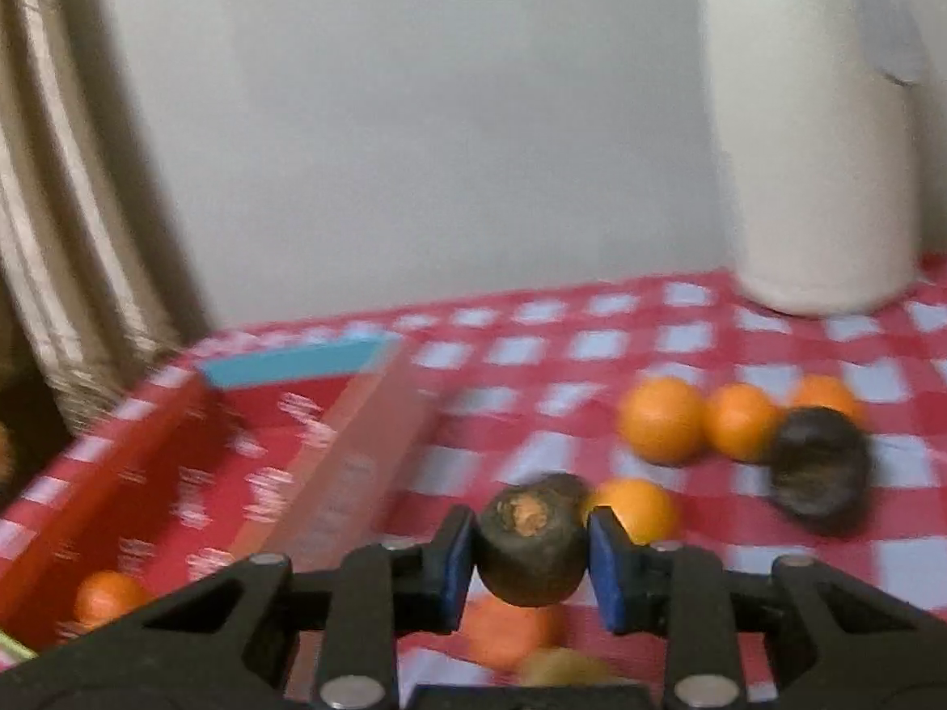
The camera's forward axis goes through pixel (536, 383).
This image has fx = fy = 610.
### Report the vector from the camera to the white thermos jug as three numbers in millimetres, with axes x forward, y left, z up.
(255, -147, 169)

